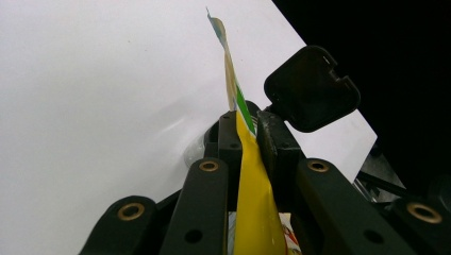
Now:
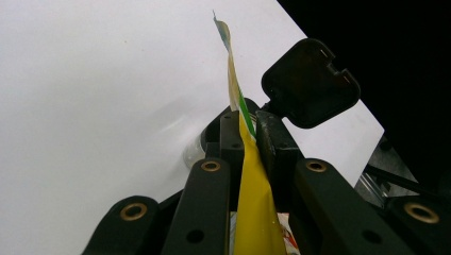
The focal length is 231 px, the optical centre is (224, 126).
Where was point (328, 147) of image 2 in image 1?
[323, 151]
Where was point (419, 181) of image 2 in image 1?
[407, 187]
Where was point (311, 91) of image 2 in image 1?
[312, 96]
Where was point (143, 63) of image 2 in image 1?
[145, 63]
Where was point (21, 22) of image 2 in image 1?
[24, 18]
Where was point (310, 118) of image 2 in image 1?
[310, 122]
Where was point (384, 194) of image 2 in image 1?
[373, 200]
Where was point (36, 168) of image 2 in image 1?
[36, 165]
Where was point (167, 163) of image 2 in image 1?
[167, 163]
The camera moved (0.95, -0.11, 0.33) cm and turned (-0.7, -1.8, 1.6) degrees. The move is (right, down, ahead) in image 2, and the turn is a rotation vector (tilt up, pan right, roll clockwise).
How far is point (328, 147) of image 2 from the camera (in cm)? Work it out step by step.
Same point in image 1: (323, 151)
Lens distortion: small
Corrected for the turn = (323, 151) rotated by (0.7, 1.8, -1.6) degrees = (332, 146)
Parallax in x = 332 − 328 = 4 px, too small to triangulate
Depth ≈ 37.2 cm
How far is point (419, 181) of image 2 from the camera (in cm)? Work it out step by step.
Same point in image 1: (407, 187)
Lens distortion: small
Corrected for the turn = (407, 187) rotated by (0.7, 1.8, -1.6) degrees = (420, 180)
Parallax in x = 420 − 419 = 1 px, too small to triangulate
Depth ≈ 130.1 cm
